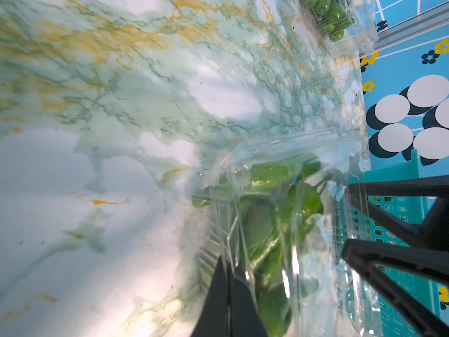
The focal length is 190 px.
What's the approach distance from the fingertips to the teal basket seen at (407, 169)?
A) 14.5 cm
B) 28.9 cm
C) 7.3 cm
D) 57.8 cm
A
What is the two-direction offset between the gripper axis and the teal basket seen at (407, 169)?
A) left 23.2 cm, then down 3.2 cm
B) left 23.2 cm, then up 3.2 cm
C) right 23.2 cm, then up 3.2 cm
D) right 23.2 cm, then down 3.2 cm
D
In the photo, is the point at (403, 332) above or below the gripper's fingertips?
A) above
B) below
B
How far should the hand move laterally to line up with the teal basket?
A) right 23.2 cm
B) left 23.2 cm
A
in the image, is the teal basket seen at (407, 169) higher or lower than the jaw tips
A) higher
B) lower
A
